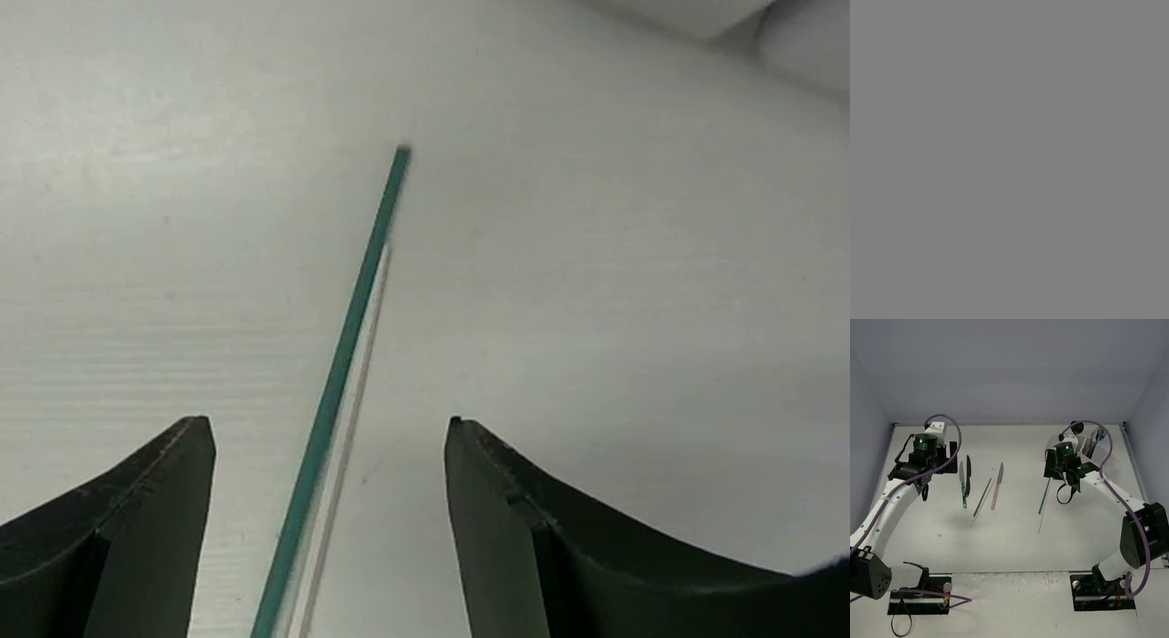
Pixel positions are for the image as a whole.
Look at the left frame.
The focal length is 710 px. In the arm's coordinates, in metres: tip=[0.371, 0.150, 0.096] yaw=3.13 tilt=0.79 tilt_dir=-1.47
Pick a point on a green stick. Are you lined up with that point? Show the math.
Green stick: pixel (329, 414)
Where the gripper would land if it went straight down: (359, 379)
Error right in the image ~ -0.010 m
Error up in the image ~ -0.012 m
Image right, in the arm's axes = (cos(yaw), sin(yaw)) = (cos(3.13), sin(3.13)) = (-1.000, 0.012)
Image up, in the arm's axes = (-sin(yaw), cos(yaw)) = (-0.012, -1.000)
Move = error right * image right + error up * image up = -0.010 * (-1.000, 0.012) + (-0.012) * (-0.012, -1.000) = (0.010, 0.012) m
New position = tip + move = (0.371, 0.150) + (0.010, 0.012) = (0.381, 0.162) m
Length of the move = sqrt(0.010**2 + 0.012**2) = 0.016 m
Lined up (within 0.02 m)? 0.016 < 0.02, so yes
